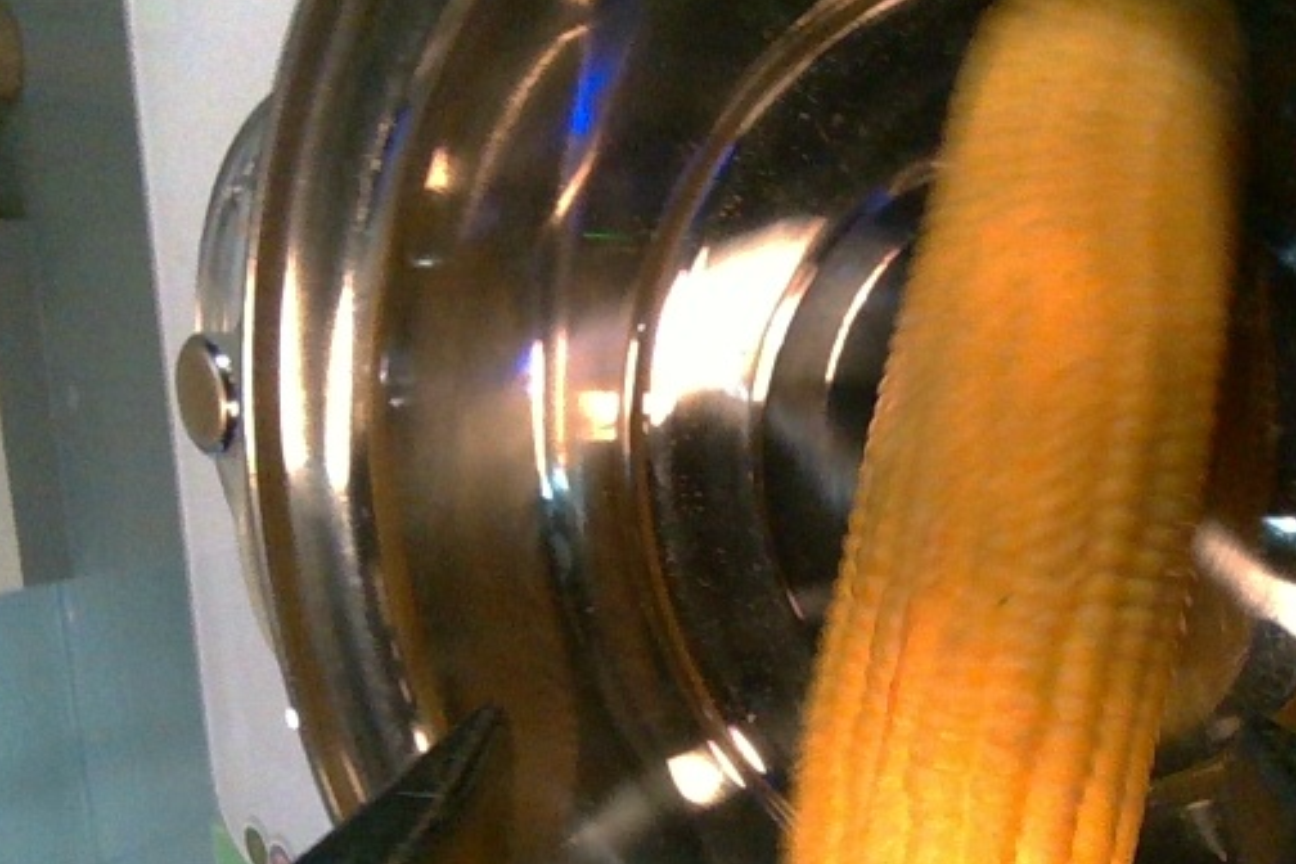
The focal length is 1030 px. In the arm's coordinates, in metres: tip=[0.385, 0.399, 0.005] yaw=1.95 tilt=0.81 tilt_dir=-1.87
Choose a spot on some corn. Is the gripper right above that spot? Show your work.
Corn: at (1042, 507)
Where the gripper would land: (1063, 672)
Error right in the picture ≈ -0.003 m
Error up in the picture ≈ 0.022 m
Picture right, in the arm's axes = (cos(yaw), sin(yaw)) = (cos(1.95), sin(1.95)) = (-0.370, 0.929)
Picture up, in the arm's axes = (-sin(yaw), cos(yaw)) = (-0.929, -0.370)
Move = error right × picture right + error up × picture up = -0.003 × (-0.370, 0.929) + 0.022 × (-0.929, -0.370) = (-0.019, -0.011) m
Target = tip + move = (0.385, 0.399) + (-0.019, -0.011) = (0.366, 0.388) m
Length of the move = √((-0.019)² + (-0.011)²) = 0.022 m
Lined up (within 0.02 m)? 0.022 ≥ 0.02, so no
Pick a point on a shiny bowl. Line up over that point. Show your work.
Shiny bowl: at (479, 402)
Where the gripper would land: (1063, 672)
Error right in the picture ≈ -0.133 m
Error up in the picture ≈ 0.039 m
Picture right, in the arm's axes = (cos(yaw), sin(yaw)) = (cos(1.95), sin(1.95)) = (-0.370, 0.929)
Picture up, in the arm's axes = (-sin(yaw), cos(yaw)) = (-0.929, -0.370)
Move = error right × picture right + error up × picture up = -0.133 × (-0.370, 0.929) + 0.039 × (-0.929, -0.370) = (0.013, -0.138) m
Target = tip + move = (0.385, 0.399) + (0.013, -0.138) = (0.398, 0.261) m
Length of the move = √(0.013² + (-0.138)²) = 0.139 m
Already lined up (within 0.02 m)? 0.139 ≥ 0.02, so no
